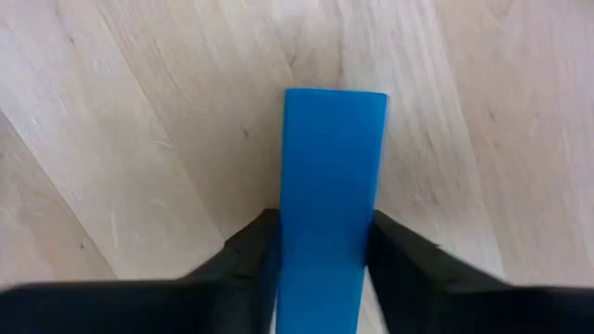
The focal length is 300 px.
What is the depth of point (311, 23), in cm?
8.5
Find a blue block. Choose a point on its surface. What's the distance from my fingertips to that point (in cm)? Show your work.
Where the fingertips would meet: pixel (327, 219), depth ≈ 10.9 cm
Blue block: pixel (332, 133), depth ≈ 8.7 cm
Forward = object depth − fingertip depth = 8.7 − 10.9 = -2.2 cm
Right of the fingertips ≈ -0.1 cm
Down from the fingertips ≈ -2.9 cm
Distance = √(forward² + right² + down²) = √((-2.2)² + (-0.1)² + (-2.9)²) = 3.6 cm
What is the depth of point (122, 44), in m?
0.086
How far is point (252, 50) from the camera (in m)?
0.087
